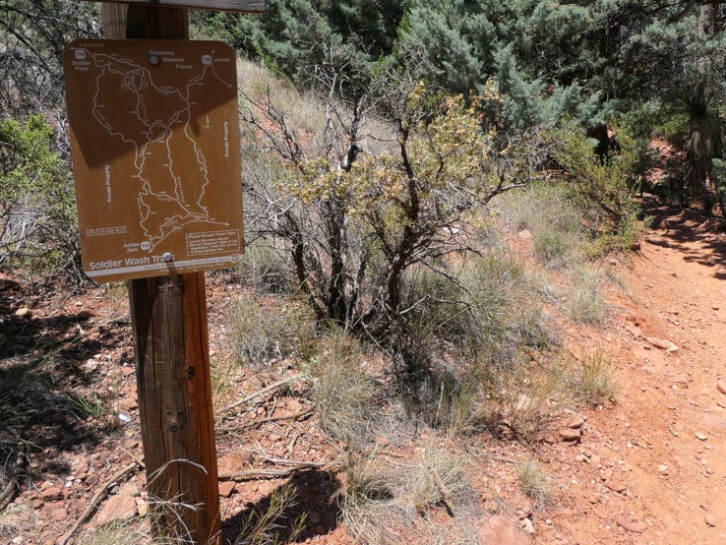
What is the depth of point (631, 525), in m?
3.539
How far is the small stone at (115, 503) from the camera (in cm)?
290.0
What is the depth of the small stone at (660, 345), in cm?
559.4
